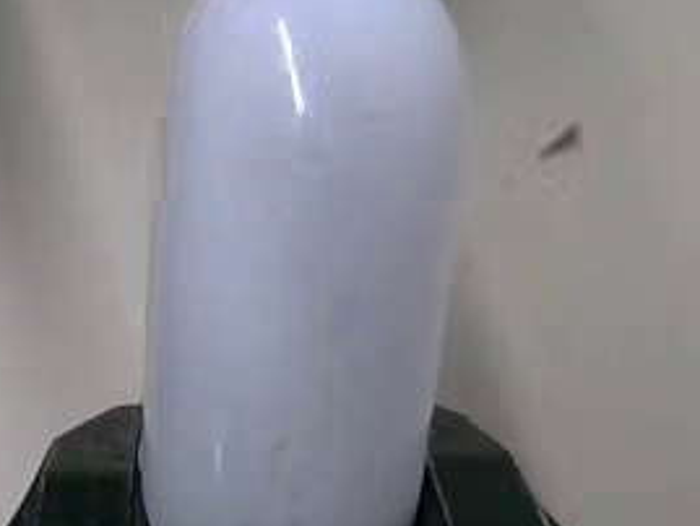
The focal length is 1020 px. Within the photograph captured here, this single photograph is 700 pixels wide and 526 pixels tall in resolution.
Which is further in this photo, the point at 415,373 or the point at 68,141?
the point at 68,141

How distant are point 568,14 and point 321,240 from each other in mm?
115

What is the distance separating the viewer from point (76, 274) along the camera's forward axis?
0.503 ft

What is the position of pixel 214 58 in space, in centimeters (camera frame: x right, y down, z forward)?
(-0.9, -1.4, 6.9)

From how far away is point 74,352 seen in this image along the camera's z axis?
149 mm

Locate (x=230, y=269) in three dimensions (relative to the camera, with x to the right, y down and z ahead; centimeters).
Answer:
(-0.8, 0.0, 6.8)

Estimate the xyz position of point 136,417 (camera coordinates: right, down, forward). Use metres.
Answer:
(-0.018, 0.013, 0.083)

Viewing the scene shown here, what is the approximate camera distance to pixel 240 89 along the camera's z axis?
0.068 metres

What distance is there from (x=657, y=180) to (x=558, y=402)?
0.123 ft

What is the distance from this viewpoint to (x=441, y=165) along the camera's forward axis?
0.072 m

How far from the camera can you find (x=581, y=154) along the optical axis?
16.3cm

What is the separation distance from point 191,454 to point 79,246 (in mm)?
93

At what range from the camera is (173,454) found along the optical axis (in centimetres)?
7.0

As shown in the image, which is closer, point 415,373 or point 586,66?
point 415,373

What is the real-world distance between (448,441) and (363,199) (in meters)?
0.024

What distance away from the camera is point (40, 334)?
150mm

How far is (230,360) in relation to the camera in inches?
2.67

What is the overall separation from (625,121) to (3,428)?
0.346 feet

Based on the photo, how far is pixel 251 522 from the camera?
0.222 feet

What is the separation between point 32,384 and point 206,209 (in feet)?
0.297
